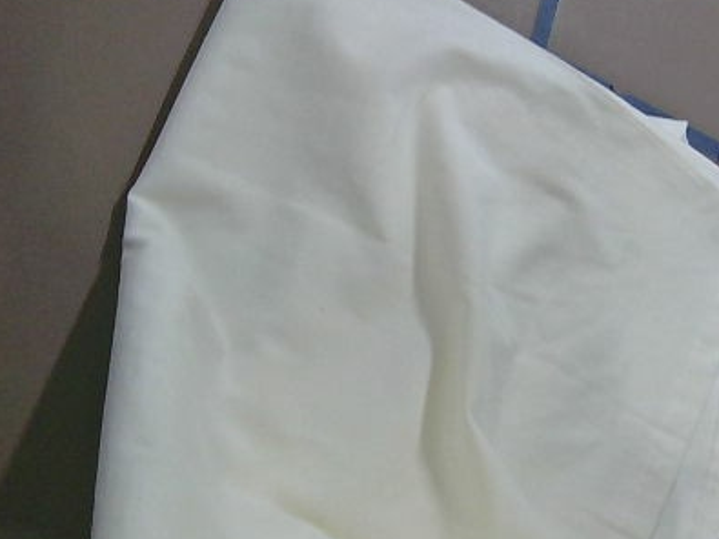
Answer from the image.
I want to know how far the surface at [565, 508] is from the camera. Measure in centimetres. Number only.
37
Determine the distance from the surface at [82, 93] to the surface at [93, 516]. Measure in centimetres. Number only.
16
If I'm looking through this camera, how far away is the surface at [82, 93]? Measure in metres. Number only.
0.34
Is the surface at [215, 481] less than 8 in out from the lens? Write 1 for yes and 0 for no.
0
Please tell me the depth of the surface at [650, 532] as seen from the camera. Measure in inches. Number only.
15
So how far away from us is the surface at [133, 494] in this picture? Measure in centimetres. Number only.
30
